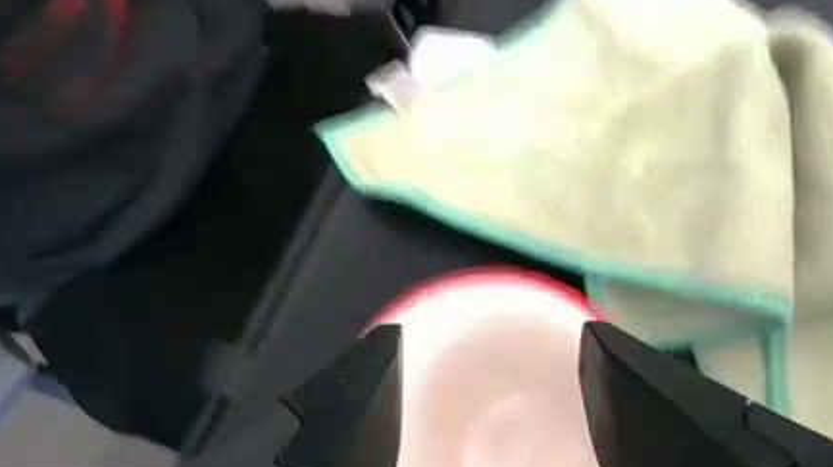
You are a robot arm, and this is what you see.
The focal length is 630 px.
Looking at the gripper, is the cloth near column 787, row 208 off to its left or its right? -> Right.
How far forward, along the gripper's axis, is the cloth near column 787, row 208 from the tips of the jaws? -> 10 centimetres.
